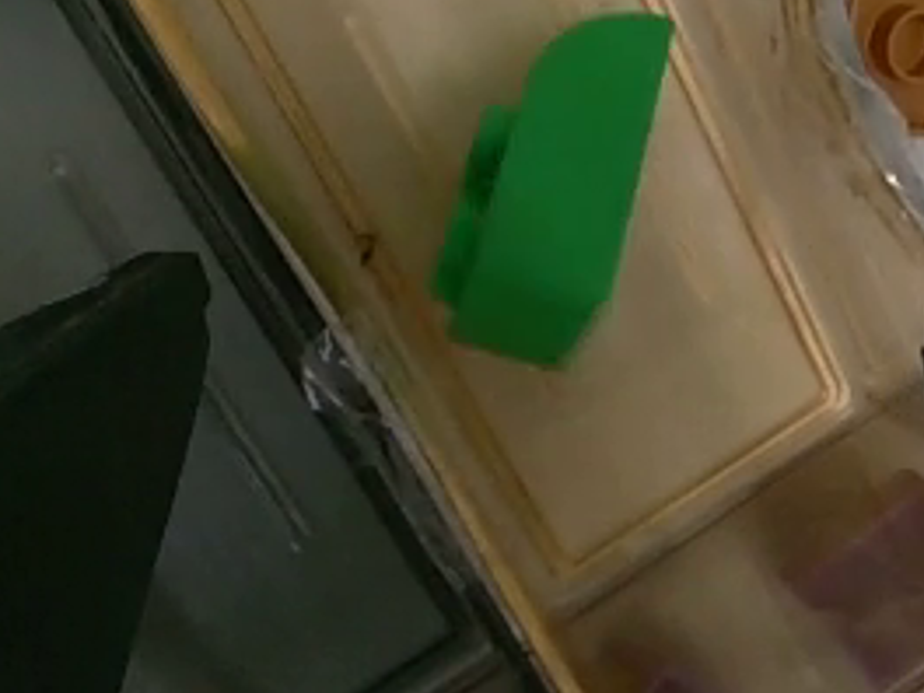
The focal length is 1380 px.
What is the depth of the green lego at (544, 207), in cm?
20.5
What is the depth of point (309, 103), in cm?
21.9
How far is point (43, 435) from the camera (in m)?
0.111
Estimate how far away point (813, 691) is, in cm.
20.8
